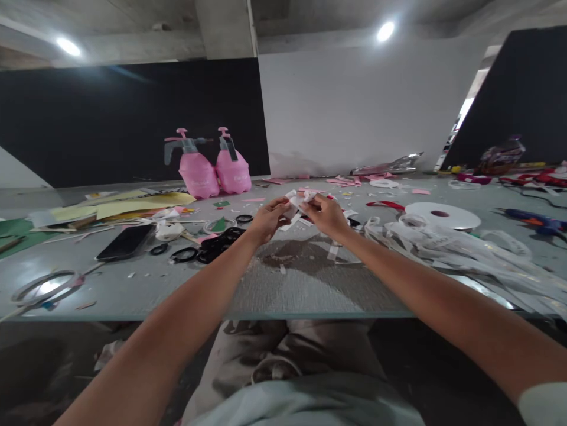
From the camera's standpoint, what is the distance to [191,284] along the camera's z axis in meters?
0.26

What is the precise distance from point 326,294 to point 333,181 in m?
0.69

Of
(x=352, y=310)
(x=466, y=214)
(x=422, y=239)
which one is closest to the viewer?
(x=352, y=310)

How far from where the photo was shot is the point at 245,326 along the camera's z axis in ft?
1.34

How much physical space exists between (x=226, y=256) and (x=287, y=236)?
0.18m

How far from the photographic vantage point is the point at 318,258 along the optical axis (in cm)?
37.7

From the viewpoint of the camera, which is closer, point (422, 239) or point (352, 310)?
point (352, 310)

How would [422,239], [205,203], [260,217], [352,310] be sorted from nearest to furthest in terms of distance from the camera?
[352,310]
[260,217]
[422,239]
[205,203]

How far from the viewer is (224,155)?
675 millimetres

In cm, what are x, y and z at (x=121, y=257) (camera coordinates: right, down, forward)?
(-35.8, 12.9, 39.8)

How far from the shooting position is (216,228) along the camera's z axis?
0.50m

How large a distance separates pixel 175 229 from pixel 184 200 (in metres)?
0.30

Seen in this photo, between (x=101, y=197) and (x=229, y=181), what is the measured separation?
23.33 inches

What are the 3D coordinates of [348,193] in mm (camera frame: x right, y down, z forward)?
(244, -100, 714)

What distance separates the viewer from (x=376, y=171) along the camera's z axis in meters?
0.90

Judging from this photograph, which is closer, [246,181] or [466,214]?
[466,214]

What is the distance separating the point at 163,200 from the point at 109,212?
170 mm

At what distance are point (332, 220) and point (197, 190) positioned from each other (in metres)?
0.55

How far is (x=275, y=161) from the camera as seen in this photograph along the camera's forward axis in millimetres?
910

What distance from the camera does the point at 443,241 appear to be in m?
0.38

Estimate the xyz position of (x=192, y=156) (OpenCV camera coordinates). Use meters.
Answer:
(-0.321, -0.265, 0.635)

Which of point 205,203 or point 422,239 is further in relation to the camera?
point 205,203

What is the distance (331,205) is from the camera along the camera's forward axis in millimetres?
356
